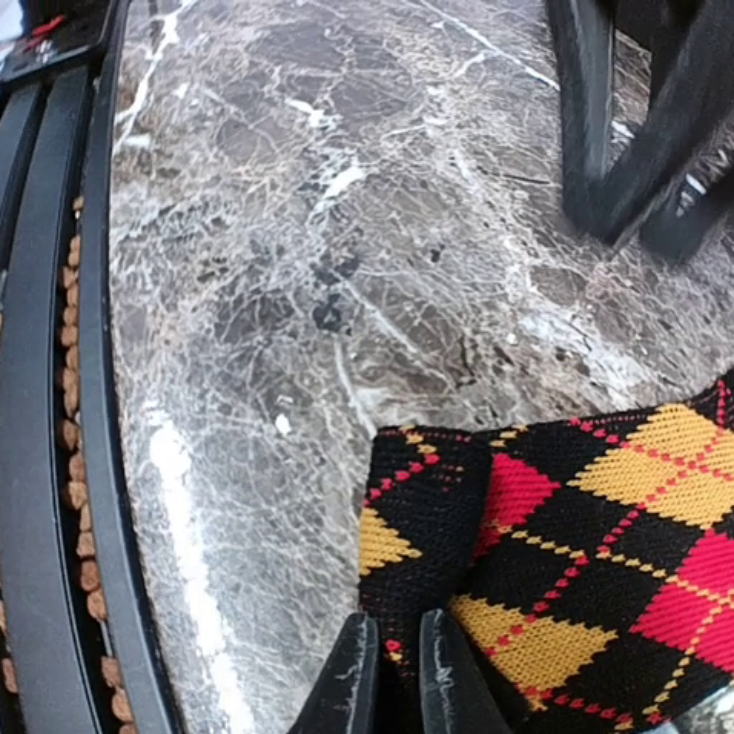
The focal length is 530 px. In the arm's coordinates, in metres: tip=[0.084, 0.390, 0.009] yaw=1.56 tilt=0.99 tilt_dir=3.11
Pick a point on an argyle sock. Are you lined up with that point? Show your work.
Argyle sock: at (628, 564)
Spot straight below the gripper: (398, 637)
Offset right in the picture ~ 0.050 m
Offset up in the picture ~ 0.012 m
Picture right, in the arm's axes = (cos(yaw), sin(yaw)) = (cos(1.56), sin(1.56)) = (0.011, 1.000)
Picture up, in the arm's axes = (-sin(yaw), cos(yaw)) = (-1.000, 0.011)
Move = offset right * picture right + offset up * picture up = 0.050 * (0.011, 1.000) + 0.012 * (-1.000, 0.011) = (-0.011, 0.050) m
New position = tip + move = (0.084, 0.390) + (-0.011, 0.050) = (0.073, 0.440) m
Distance to move = sqrt((-0.011)**2 + 0.050**2) = 0.051 m
Lined up (within 0.02 m)? 0.051 >= 0.02, so no
